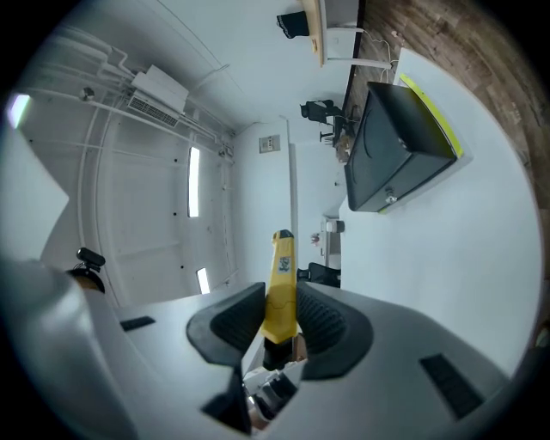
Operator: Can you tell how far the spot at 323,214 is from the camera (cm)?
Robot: 293
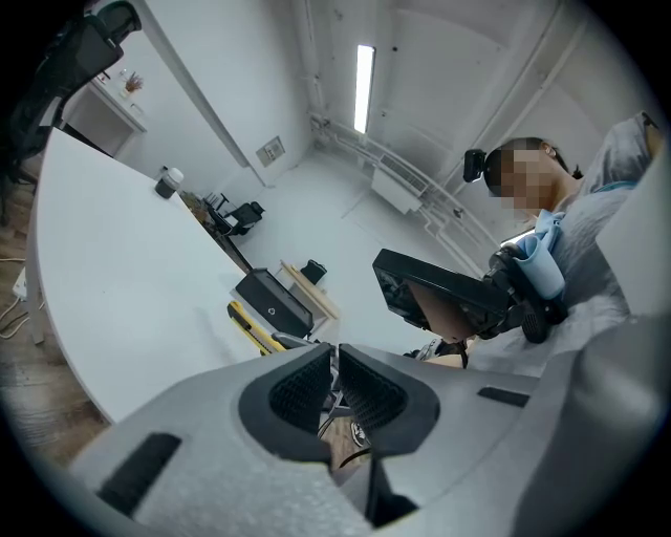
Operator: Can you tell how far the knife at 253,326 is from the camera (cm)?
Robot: 22
